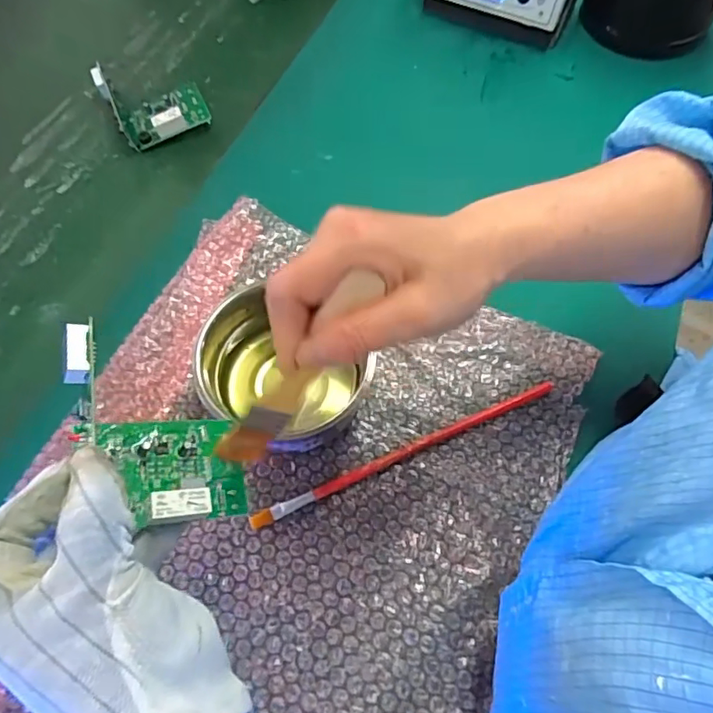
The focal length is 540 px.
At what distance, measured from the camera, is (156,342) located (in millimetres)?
430

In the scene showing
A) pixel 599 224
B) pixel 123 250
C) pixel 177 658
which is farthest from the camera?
pixel 123 250

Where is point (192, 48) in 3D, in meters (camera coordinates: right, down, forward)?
(-0.182, -0.342, 0.596)

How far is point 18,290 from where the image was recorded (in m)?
0.463

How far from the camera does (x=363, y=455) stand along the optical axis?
1.339 feet

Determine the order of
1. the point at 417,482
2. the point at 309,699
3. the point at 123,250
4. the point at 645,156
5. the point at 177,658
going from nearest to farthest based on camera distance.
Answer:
the point at 177,658, the point at 645,156, the point at 309,699, the point at 417,482, the point at 123,250

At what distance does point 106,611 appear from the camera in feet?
0.644

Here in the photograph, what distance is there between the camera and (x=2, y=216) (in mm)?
488

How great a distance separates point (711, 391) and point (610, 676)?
11.9 centimetres

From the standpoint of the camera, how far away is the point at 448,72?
58.7 centimetres

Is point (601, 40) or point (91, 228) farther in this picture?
point (601, 40)

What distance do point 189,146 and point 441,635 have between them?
488mm

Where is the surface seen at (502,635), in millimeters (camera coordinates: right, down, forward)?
(81, 155, 299)

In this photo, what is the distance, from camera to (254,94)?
0.580 m

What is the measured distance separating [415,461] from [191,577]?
17.7 cm

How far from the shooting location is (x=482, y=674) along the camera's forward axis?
345mm

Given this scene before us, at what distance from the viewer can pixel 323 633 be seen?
356 millimetres

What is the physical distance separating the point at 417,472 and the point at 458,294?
0.201 meters

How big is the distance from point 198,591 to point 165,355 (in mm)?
178

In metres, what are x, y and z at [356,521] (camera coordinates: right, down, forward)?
(0.000, 0.119, 0.387)

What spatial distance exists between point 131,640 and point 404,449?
242 mm

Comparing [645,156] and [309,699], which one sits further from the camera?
[309,699]
